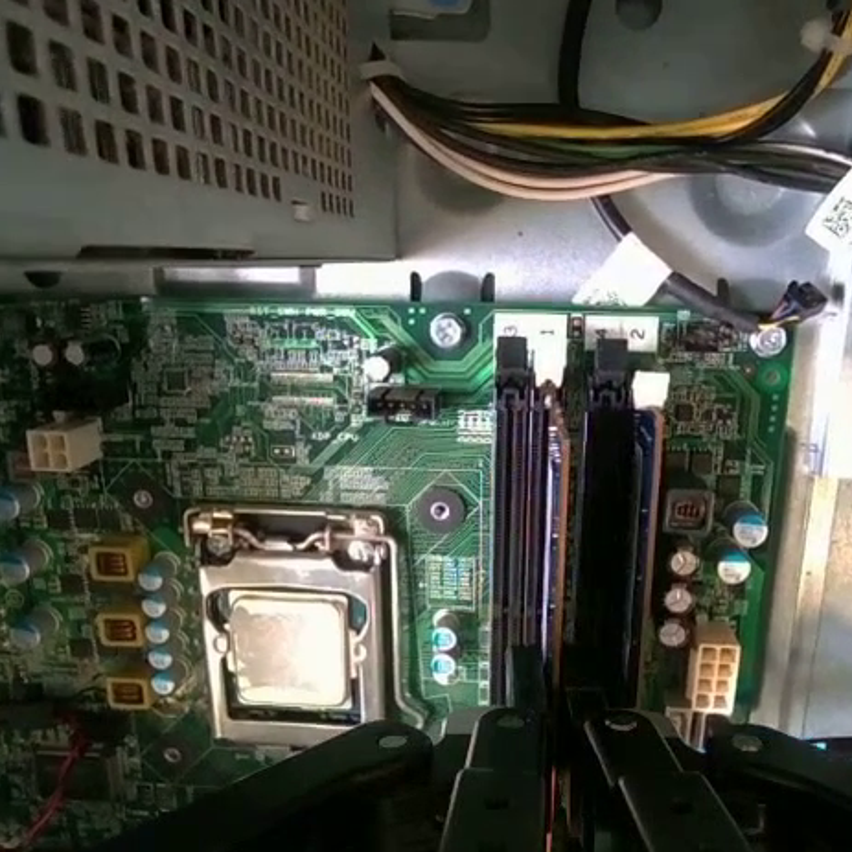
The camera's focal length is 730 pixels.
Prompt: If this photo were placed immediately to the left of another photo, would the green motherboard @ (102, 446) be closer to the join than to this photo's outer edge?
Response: no

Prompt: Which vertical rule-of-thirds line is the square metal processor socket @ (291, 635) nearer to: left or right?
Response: left

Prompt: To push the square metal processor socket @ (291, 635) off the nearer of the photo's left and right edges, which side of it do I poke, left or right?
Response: right

